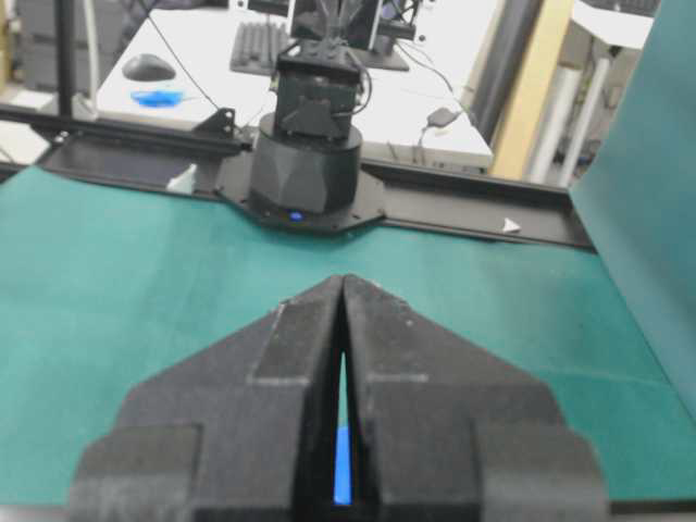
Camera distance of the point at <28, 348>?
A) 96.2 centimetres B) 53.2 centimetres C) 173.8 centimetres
B) 53.2 centimetres
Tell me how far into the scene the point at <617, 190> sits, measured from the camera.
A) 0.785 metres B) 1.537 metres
A) 0.785 metres
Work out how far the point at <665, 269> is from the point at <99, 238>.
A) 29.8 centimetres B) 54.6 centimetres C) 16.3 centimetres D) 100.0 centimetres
B) 54.6 centimetres
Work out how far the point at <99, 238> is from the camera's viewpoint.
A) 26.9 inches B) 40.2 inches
A) 26.9 inches
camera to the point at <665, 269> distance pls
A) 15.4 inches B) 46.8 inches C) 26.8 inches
C) 26.8 inches
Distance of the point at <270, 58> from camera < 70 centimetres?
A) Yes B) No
B) No
